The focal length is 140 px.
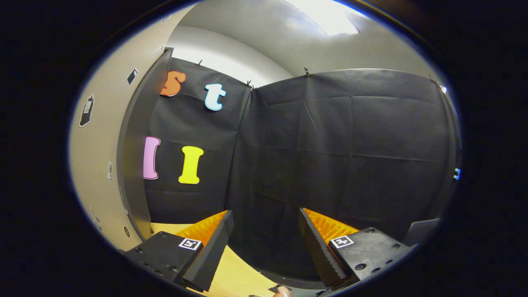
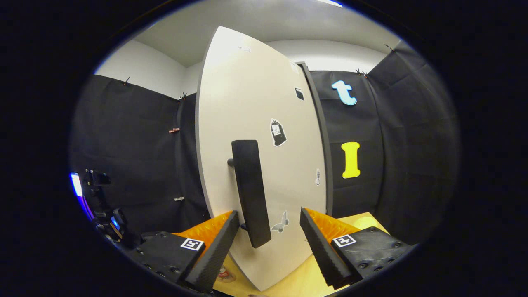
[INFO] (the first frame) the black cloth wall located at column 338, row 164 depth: 58 centimetres
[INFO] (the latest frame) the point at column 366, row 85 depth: 79 centimetres
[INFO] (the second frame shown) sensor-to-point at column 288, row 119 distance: 25 centimetres
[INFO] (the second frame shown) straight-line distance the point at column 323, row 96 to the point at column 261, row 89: 91 centimetres
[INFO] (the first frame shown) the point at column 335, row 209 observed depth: 53 centimetres
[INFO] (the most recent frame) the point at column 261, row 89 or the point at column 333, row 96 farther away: The point at column 333, row 96
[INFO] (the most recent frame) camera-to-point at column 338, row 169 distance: 88 centimetres
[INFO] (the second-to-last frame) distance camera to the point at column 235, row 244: 88 centimetres
